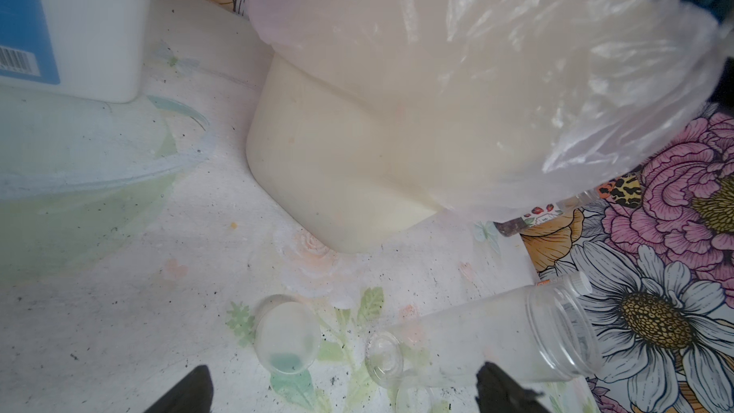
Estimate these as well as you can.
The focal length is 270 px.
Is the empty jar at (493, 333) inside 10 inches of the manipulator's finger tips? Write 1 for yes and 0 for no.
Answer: 1
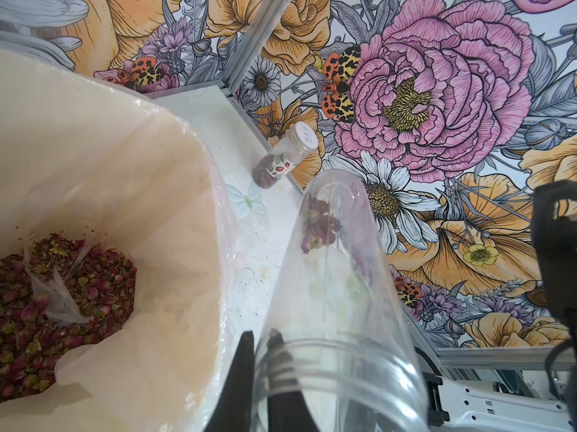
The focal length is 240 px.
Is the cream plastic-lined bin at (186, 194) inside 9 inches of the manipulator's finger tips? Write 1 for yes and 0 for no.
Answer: 1
